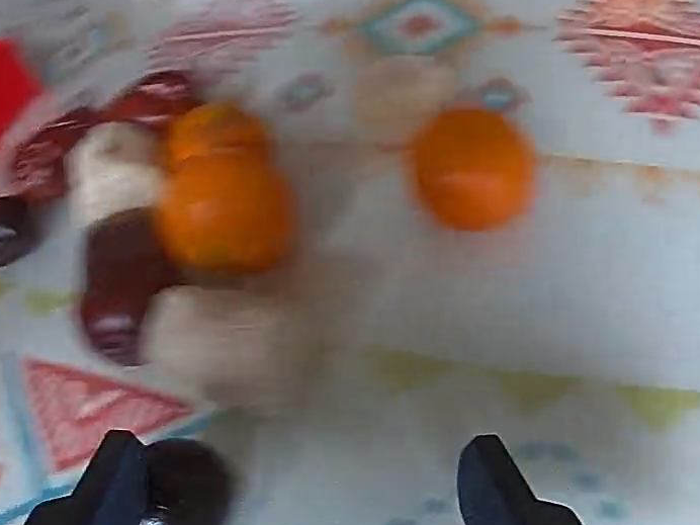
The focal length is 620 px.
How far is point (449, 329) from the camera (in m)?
0.153
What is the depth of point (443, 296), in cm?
15.9
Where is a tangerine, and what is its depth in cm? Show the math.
Location: (468, 156)
Edge pixels: (472, 107), (472, 230)
Apparent size = 230 − 107 = 123 px
Actual size ≈ 3.2 cm
Distance from the camera = focal length × actual size ÷ apparent size = 620 × 3.2 ÷ 123 = 16.1 cm
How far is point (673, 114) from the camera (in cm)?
17.1
